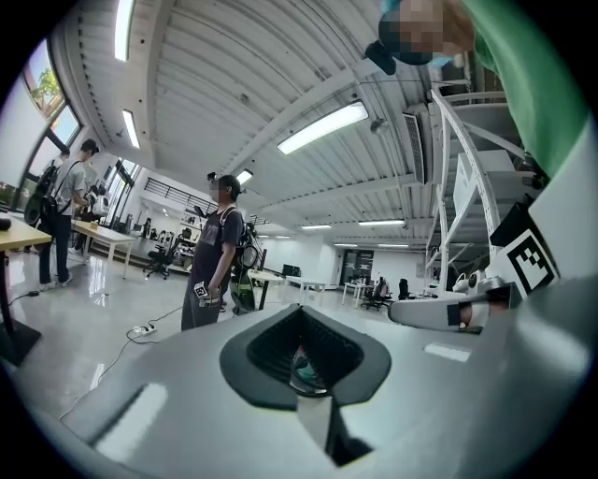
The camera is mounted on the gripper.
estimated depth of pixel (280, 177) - 3.10 m
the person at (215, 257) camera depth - 0.89 m
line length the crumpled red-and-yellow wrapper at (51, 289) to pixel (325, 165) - not in frame
